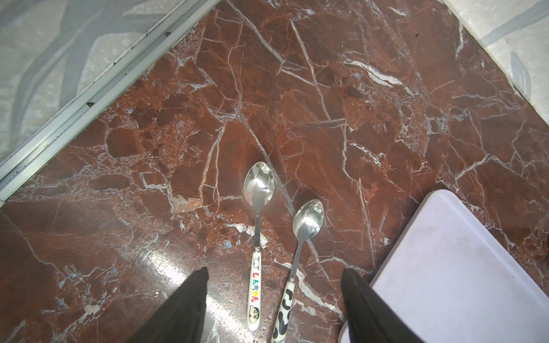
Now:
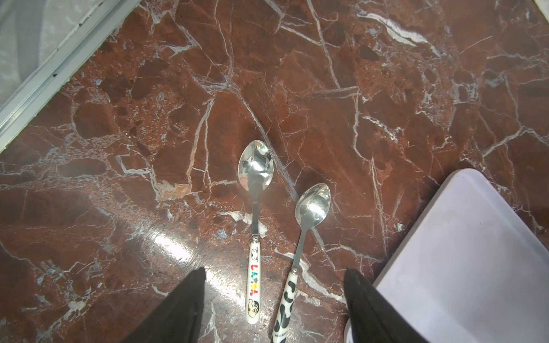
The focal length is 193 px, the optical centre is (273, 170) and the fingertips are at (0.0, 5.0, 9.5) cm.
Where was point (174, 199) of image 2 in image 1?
[187, 211]
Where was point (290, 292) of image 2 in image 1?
[288, 299]
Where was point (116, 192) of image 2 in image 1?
[137, 204]
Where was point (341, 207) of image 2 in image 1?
[333, 222]
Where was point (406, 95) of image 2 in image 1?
[386, 126]
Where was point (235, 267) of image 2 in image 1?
[238, 275]
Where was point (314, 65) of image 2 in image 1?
[309, 101]
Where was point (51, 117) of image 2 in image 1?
[88, 139]
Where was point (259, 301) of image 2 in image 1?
[259, 308]
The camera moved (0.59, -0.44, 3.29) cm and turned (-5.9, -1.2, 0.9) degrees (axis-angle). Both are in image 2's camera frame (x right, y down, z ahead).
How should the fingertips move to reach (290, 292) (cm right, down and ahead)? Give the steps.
Same point in image 1: (288, 299)
Lens distortion: small
Without the rotation = (288, 299) rotated by (5.9, 1.2, -0.9) degrees = (293, 272)
Shift in y = 272 - 292 = -20 px
Pixels from centre = 272 - 170 = 102 px
Depth = (focal length × move down - pixels from centre × move ahead) / shift = (193 × (-0.44) - 102 × 3.29) / (-20) = (-84.92 - 335.58) / (-20) = -420.5 / (-20) = 21.0 cm
Right of the camera ≈ 1.9 cm
Down from the camera ≈ 12.4 cm
Offset = (right, down, depth) - fingertips = (1.9, 12.4, 21.0) - (0.0, 5.0, 9.5) = (1.9, 7.4, 11.5) cm
Would closing now pinch that exact spot? no
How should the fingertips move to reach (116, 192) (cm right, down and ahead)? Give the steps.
Same point in image 1: (137, 204)
Lens distortion: small
Without the rotation = (137, 204) rotated by (5.9, 1.2, -0.9) degrees = (145, 186)
Shift in x = 145 - 116 = 29 px
Pixels from centre = 145 - 273 = -128 px
Depth = (focal length × move right - pixels from centre × move ahead) / shift = (193 × 0.59 - (-128) × 3.29) / 29 = (113.87 - (-421.12)) / 29 = 534.99 / 29 = 18.4 cm
Right of the camera ≈ -15.0 cm
Down from the camera ≈ 1.9 cm
Offset = (right, down, depth) - fingertips = (-15.0, 1.9, 18.4) - (0.0, 5.0, 9.5) = (-15.0, -3.1, 8.9) cm
Would closing now pinch that exact spot? no
